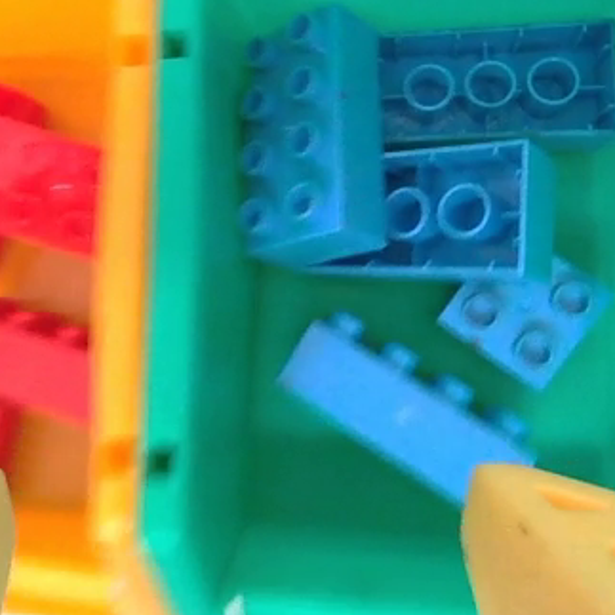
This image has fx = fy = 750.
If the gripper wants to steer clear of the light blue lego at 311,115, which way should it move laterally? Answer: left
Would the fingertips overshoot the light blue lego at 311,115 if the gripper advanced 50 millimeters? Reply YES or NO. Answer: NO
